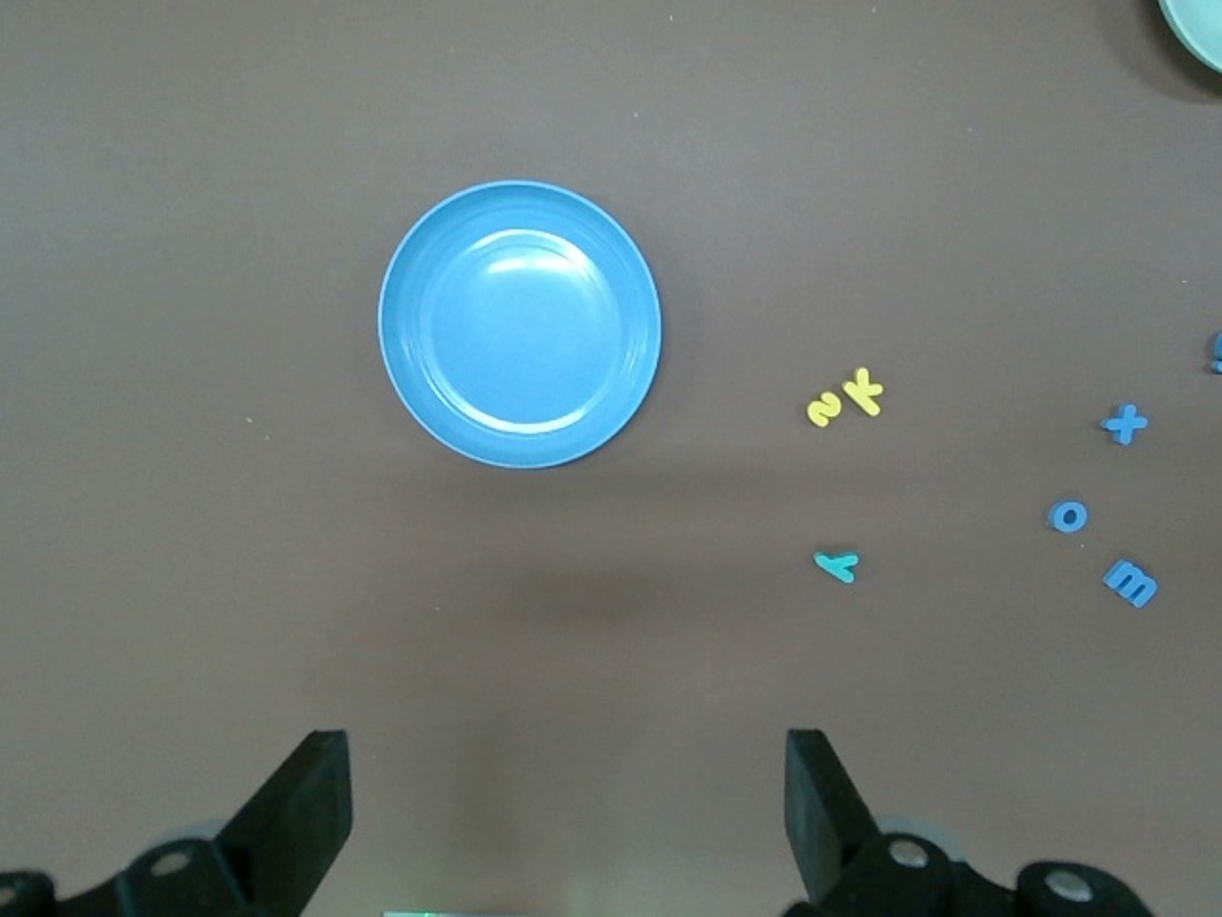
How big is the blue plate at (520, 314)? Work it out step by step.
Real size ≈ 19.6 cm
Edges: (520, 182), (520, 467)
Size in the image = 467 - 182 = 285 px
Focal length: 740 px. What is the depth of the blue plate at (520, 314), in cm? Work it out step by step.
Depth = focal length · real size / size in the image = 740 · 19.6 / 285 = 50.9 cm
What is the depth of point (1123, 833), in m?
0.62
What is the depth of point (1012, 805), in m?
0.62
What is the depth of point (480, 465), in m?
0.56
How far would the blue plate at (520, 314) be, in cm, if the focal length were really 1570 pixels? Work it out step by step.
Depth = focal length · real size / size in the image = 1570 · 19.6 / 285 = 108.0 cm
